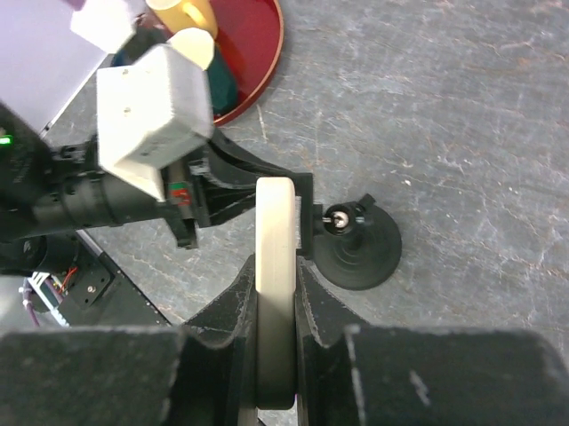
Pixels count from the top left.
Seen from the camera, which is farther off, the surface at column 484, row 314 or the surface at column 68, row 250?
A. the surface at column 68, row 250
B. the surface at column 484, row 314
A
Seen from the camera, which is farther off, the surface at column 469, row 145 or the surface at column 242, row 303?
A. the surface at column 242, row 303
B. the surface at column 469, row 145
B
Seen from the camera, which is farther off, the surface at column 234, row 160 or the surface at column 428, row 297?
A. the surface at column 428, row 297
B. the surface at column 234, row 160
A
